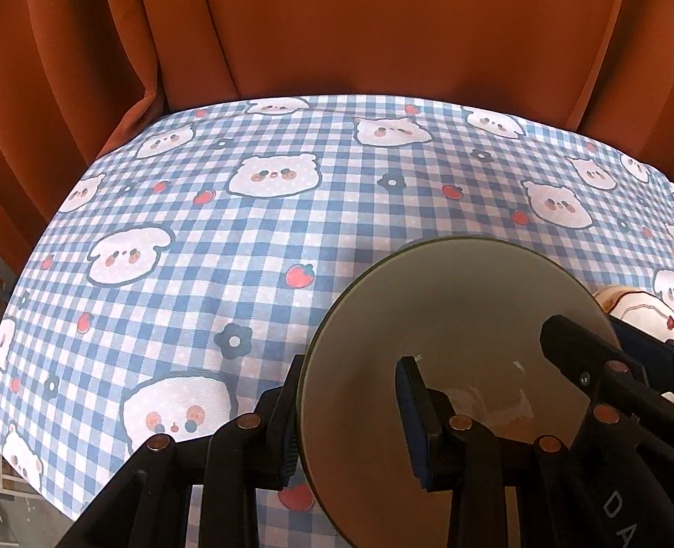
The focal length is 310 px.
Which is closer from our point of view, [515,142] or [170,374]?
[170,374]

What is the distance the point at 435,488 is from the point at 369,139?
14.79 inches

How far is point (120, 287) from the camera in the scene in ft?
0.81

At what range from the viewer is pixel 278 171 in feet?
1.07

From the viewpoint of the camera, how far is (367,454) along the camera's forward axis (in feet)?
0.35

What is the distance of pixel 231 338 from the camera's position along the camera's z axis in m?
0.22

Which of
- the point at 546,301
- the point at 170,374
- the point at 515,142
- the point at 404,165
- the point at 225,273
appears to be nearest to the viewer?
the point at 546,301

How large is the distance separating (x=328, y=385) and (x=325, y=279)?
15.0 cm

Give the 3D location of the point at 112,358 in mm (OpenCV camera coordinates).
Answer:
(-194, 70, 206)

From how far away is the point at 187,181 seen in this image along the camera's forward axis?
32.7 centimetres

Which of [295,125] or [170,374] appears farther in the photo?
[295,125]

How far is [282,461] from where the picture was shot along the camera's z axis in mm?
66

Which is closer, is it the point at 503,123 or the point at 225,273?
the point at 225,273

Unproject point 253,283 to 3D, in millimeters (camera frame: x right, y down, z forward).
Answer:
(-68, 7, 244)

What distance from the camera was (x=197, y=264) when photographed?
257mm

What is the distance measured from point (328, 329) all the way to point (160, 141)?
18.25 inches

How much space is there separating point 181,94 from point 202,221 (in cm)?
32.4

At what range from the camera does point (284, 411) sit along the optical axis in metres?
0.08

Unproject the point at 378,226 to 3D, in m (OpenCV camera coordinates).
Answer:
(0.037, -0.043, 0.276)

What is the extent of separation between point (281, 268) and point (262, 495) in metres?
0.17

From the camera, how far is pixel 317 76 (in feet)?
1.36

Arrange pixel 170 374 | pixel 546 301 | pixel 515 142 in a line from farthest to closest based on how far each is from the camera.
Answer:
pixel 515 142, pixel 170 374, pixel 546 301

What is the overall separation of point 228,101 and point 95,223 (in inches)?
11.80
